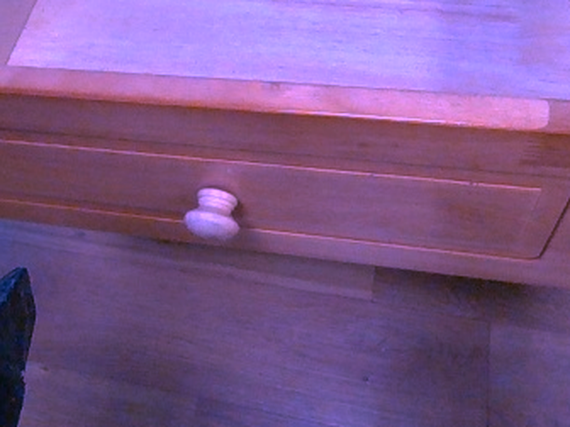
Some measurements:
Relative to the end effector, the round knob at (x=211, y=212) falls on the left.
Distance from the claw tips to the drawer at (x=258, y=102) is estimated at 14.8 centimeters.
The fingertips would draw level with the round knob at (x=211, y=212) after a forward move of 16.5 centimeters.
